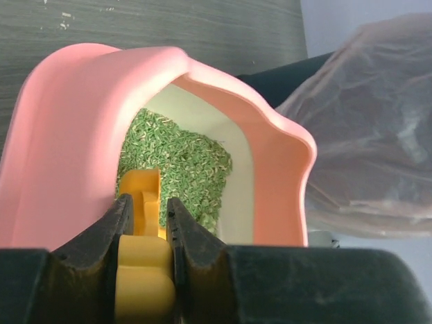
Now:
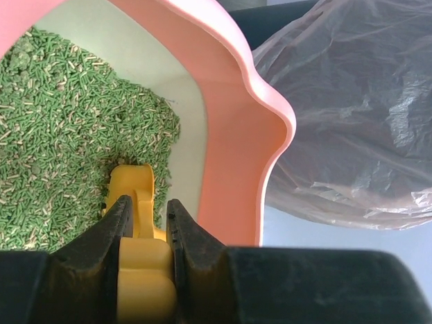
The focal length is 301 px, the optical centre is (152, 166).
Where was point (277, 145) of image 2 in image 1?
[304, 164]
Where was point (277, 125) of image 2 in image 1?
[301, 148]
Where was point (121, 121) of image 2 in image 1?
[185, 160]
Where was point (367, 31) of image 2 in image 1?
[369, 78]
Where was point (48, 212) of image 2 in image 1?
hidden
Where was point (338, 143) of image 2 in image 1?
[362, 165]
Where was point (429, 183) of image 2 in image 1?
out of view
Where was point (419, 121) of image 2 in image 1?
[426, 140]
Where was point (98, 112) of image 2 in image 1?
[168, 154]
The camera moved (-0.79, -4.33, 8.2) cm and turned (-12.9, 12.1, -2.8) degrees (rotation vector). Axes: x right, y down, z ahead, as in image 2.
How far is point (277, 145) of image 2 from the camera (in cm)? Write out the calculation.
Match in image 1: (304, 164)
Lens distortion: small
Corrected for the turn = (304, 164) rotated by (12.9, -12.1, 2.8) degrees = (235, 103)
Disparity in x = 235 - 277 = -42 px
Pixels from centre = 235 - 152 = 83 px
Depth = (focal length * move right - pixels from centre * move ahead) / disparity = (301 * (-0.79) - 83 * 8.2) / (-42) = (-237.79 - 680.6) / (-42) = -918.39 / (-42) = 21.9 cm
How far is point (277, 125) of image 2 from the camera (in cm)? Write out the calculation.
Match in image 1: (301, 148)
Lens distortion: small
Corrected for the turn = (301, 148) rotated by (12.9, -12.1, 2.8) degrees = (234, 87)
Disparity in x = 234 - 277 = -43 px
Pixels from centre = 234 - 152 = 82 px
Depth = (focal length * move right - pixels from centre * move ahead) / disparity = (301 * (-0.79) - 82 * 8.2) / (-43) = (-237.79 - 672.4) / (-43) = -910.19 / (-43) = 21.2 cm
